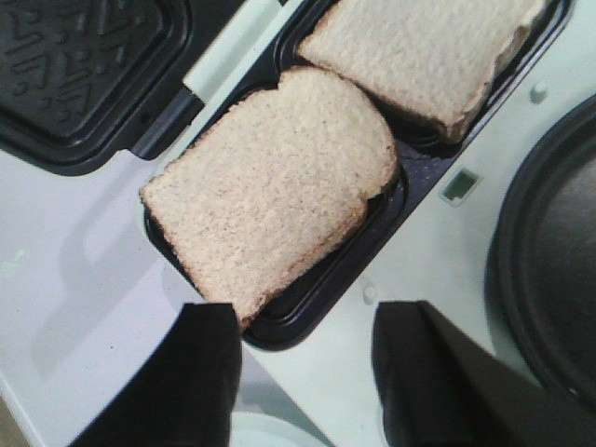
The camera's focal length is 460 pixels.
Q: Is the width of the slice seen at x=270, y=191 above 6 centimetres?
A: Yes
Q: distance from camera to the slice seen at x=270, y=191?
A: It's 254 millimetres away.
